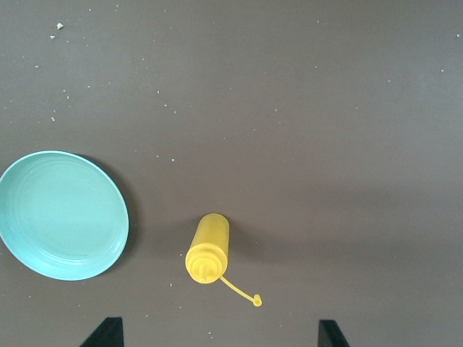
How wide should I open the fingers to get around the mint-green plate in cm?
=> ~19.9 cm
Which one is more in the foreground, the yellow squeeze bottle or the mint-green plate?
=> The yellow squeeze bottle
